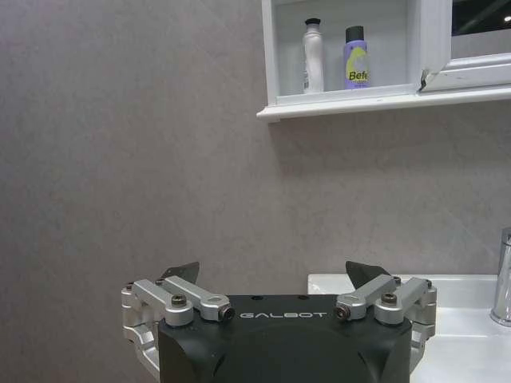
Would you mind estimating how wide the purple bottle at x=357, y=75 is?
Roughly 1.7 inches.
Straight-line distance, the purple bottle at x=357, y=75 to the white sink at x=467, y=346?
22.4 inches
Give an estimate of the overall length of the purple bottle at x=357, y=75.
I make the purple bottle at x=357, y=75 about 4.6 inches.
